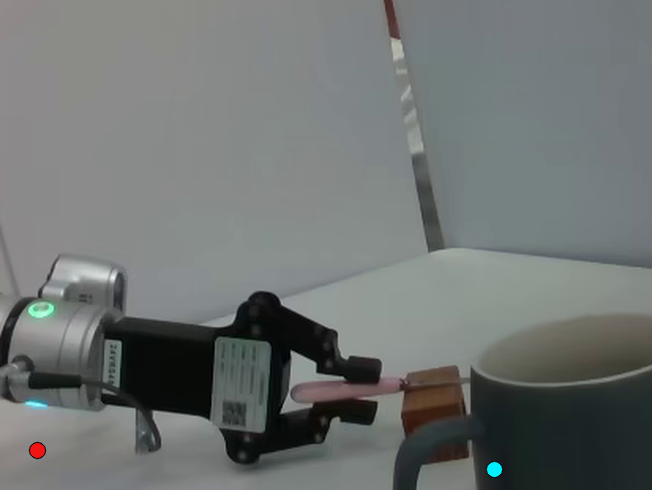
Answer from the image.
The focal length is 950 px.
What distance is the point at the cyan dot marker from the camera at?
33 centimeters
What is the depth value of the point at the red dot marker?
64 centimeters
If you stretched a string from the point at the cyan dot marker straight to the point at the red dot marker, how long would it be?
40 centimeters
